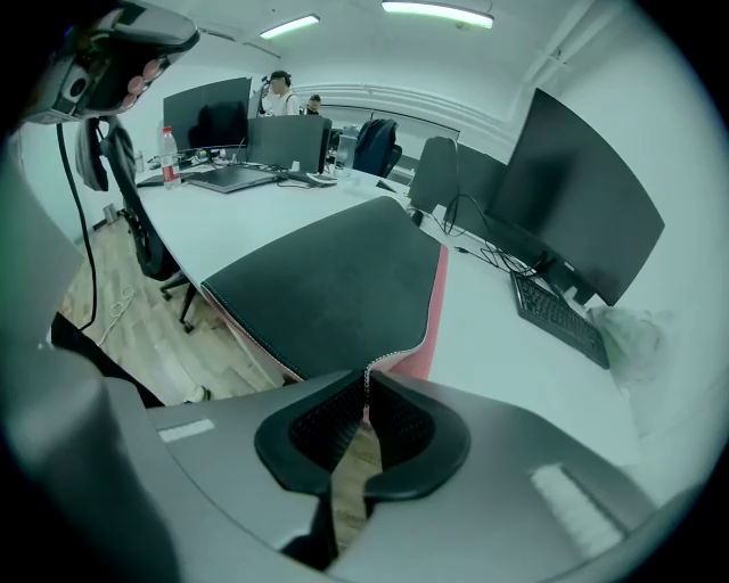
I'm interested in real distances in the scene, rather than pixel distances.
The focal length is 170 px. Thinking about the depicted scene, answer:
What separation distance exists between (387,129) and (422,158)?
1.003 metres

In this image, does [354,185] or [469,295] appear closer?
[469,295]

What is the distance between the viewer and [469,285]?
28.9 cm

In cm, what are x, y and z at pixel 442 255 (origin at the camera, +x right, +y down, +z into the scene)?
(15.6, -6.6, 33.4)

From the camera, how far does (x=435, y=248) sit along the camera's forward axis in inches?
13.10

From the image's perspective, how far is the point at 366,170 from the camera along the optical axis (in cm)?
123.1

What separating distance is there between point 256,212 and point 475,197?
22.88 inches

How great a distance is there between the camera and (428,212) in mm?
518

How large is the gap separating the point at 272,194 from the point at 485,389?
60.1 cm

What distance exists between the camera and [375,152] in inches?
44.49

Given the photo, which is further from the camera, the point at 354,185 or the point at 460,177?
the point at 354,185

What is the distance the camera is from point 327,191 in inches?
20.04

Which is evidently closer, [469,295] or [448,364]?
[448,364]

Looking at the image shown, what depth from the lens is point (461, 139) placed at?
218.8 centimetres

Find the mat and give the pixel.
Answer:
(332,285)

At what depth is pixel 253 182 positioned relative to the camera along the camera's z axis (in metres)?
0.418

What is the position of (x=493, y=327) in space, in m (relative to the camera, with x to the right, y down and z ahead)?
(0.193, 0.061, 0.223)

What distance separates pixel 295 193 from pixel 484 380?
1.931 ft
